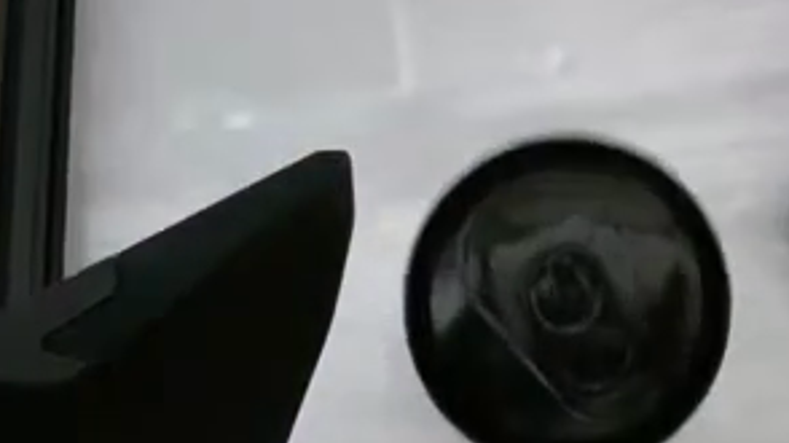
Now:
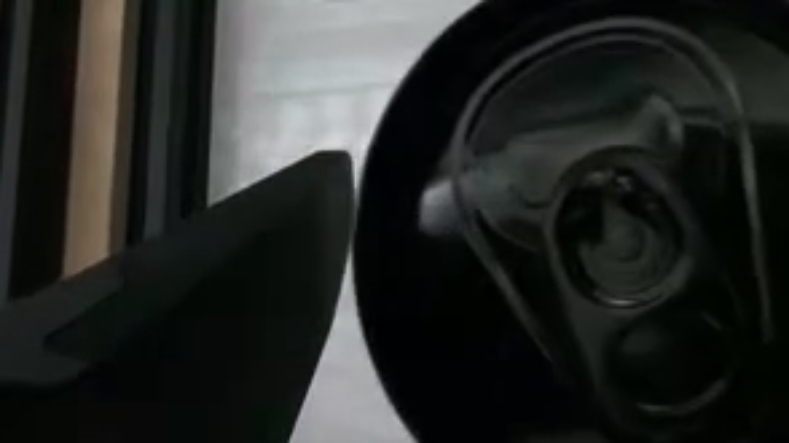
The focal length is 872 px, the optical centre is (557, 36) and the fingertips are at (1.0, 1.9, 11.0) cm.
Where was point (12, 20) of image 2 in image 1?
out of view
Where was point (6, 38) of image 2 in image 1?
out of view
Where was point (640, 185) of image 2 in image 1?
[574, 263]
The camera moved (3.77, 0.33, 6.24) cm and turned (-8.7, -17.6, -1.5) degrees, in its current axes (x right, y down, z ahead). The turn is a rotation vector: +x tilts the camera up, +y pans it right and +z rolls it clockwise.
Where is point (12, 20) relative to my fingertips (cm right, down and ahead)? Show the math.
Same point in image 1: out of view, so can't triangulate
Depth ~ 29.0 cm
Right of the camera ~ -18.4 cm
Down from the camera ~ -0.5 cm
Offset = (right, down, depth) - fingertips = (-18.4, -0.5, 29.0) - (1.0, 1.9, 11.0) = (-19.4, -2.4, 18.0) cm
Would the fingertips close on that exact spot? no
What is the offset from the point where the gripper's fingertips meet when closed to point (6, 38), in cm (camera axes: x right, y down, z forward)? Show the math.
Same point in image 1: out of view, so can't triangulate
Depth ~ 29.1 cm
Right of the camera ~ -18.6 cm
Down from the camera ~ 0.1 cm
Offset = (right, down, depth) - fingertips = (-18.6, 0.1, 29.1) - (1.0, 1.9, 11.0) = (-19.6, -1.8, 18.1) cm
Would the fingertips close on that exact spot? no
